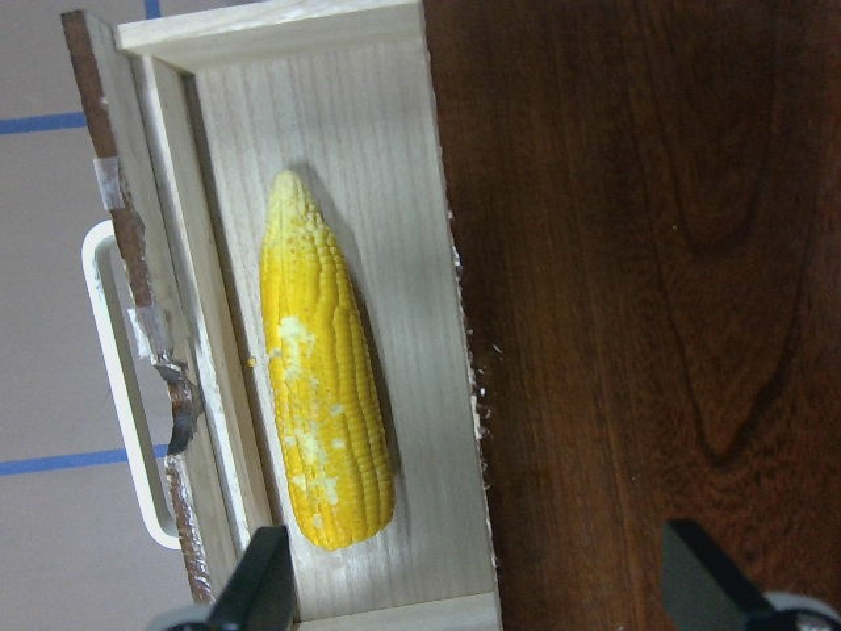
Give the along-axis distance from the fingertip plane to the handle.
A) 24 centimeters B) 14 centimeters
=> B) 14 centimeters
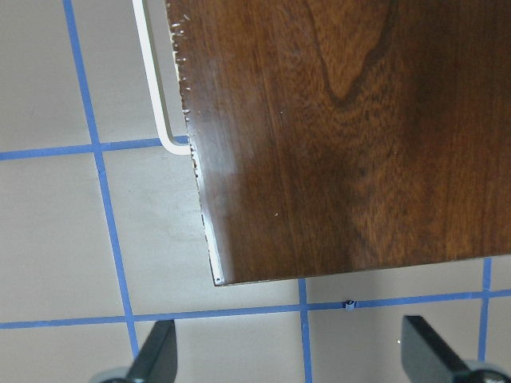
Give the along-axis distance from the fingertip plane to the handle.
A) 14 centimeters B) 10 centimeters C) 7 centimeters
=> A) 14 centimeters
